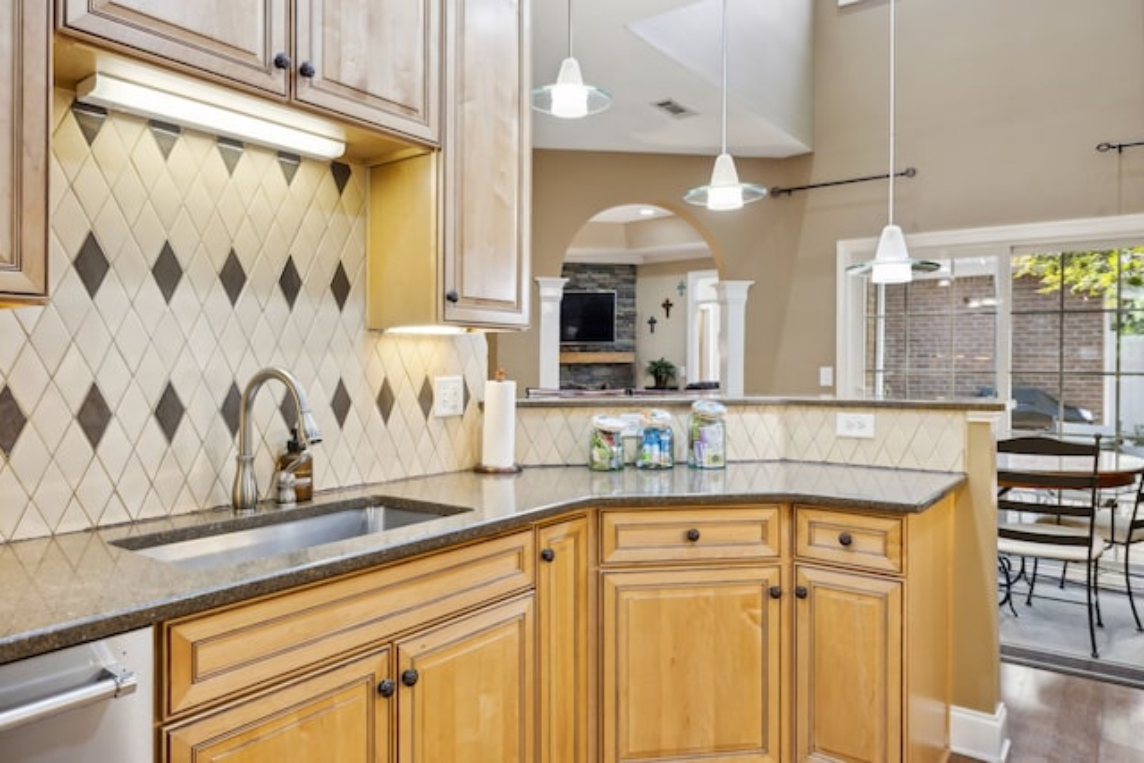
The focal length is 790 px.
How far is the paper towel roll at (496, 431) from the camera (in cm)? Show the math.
Endpoints: (498, 380), (498, 471)
True size ~ 29.3 cm
Size in pixels = 471 - 380 = 91 px
Depth = focal length * true size / size in pixels = 790 * 29.3 / 91 = 254.4 cm
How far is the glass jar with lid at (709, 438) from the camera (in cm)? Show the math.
Endpoints: (707, 400), (707, 469)
True size ~ 23.3 cm
Size in pixels = 469 - 400 = 69 px
Depth = focal length * true size / size in pixels = 790 * 23.3 / 69 = 266.8 cm
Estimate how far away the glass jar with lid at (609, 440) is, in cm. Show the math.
Endpoints: (607, 415), (606, 471)
True size ~ 18.5 cm
Size in pixels = sqrt((607 - 606)**2 + (471 - 415)**2) = 56 px
Depth = focal length * true size / size in pixels = 790 * 18.5 / 56 = 261.0 cm
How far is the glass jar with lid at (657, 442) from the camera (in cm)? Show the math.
Endpoints: (655, 409), (654, 469)
True size ~ 20.3 cm
Size in pixels = sqrt((655 - 654)**2 + (469 - 409)**2) = 60 px
Depth = focal length * true size / size in pixels = 790 * 20.3 / 60 = 267.3 cm
